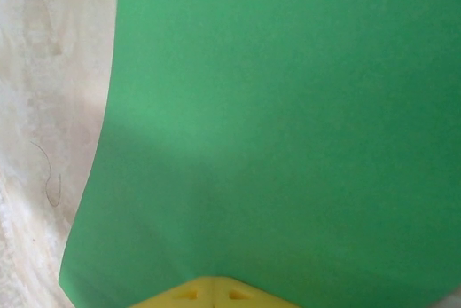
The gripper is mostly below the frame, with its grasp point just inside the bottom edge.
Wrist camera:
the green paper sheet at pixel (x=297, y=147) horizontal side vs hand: Right
